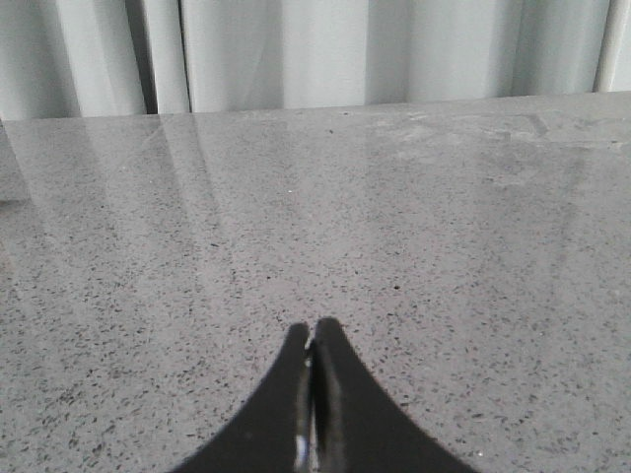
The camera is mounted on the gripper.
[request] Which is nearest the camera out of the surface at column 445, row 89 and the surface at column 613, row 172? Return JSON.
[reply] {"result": "surface at column 613, row 172"}
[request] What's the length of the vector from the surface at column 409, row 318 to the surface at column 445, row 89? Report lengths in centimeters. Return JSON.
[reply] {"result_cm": 47.4}
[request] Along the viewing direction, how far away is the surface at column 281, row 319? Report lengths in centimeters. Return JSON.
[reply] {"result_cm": 25.0}
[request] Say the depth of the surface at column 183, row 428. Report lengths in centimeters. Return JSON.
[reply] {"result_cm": 19.4}
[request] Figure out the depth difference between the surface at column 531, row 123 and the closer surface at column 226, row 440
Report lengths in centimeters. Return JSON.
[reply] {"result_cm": 46.1}
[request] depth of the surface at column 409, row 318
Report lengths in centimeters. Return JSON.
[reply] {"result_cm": 24.6}
